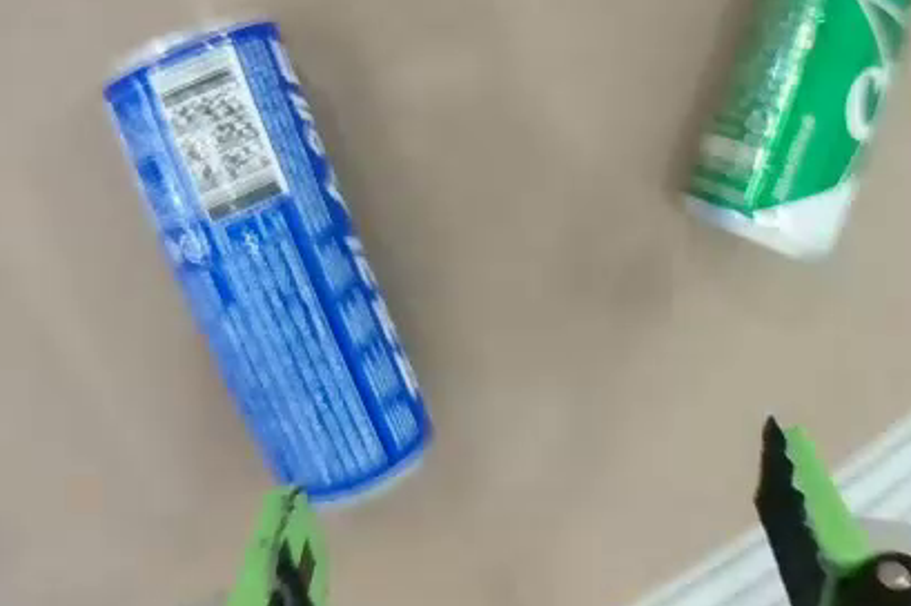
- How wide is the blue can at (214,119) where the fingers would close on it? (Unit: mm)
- About 48 mm, judging by the image.
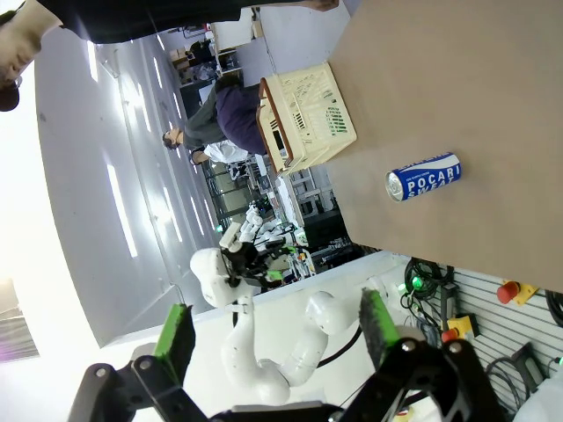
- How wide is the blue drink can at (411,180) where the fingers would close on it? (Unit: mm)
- About 50 mm, judging by the image.
